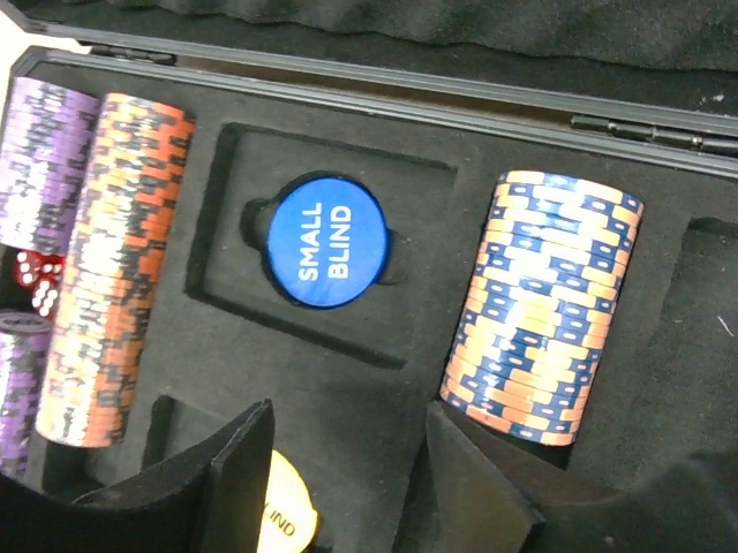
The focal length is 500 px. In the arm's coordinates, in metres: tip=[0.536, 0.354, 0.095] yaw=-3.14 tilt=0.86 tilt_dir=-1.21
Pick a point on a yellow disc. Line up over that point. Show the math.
Yellow disc: at (290, 521)
Going straight down, the gripper lands at: (371, 396)
Offset right in the image ≈ -0.041 m
Offset up in the image ≈ -0.054 m
Image right, in the arm's axes = (cos(yaw), sin(yaw)) = (cos(-3.14), sin(-3.14)) = (-1.000, -0.002)
Image up, in the arm's axes = (-sin(yaw), cos(yaw)) = (0.002, -1.000)
Move = offset right × image right + offset up × image up = -0.041 × (-1.000, -0.002) + (-0.054) × (0.002, -1.000) = (0.041, 0.054) m
Goal = tip + move = (0.536, 0.354) + (0.041, 0.054) = (0.577, 0.408) m
Distance to move = √(0.041² + 0.054²) = 0.068 m
Already lined up (within 0.02 m)? 0.068 ≥ 0.02, so no
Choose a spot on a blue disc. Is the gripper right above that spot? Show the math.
Blue disc: at (326, 229)
Going straight down, the gripper lands at: (371, 396)
Offset right in the image ≈ -0.023 m
Offset up in the image ≈ 0.058 m
Image right, in the arm's axes = (cos(yaw), sin(yaw)) = (cos(-3.14), sin(-3.14)) = (-1.000, -0.002)
Image up, in the arm's axes = (-sin(yaw), cos(yaw)) = (0.002, -1.000)
Move = offset right × image right + offset up × image up = -0.023 × (-1.000, -0.002) + 0.058 × (0.002, -1.000) = (0.023, -0.058) m
Goal = tip + move = (0.536, 0.354) + (0.023, -0.058) = (0.559, 0.296) m
Distance to move = √(0.023² + (-0.058)²) = 0.062 m
Lined up (within 0.02 m)? 0.062 ≥ 0.02, so no
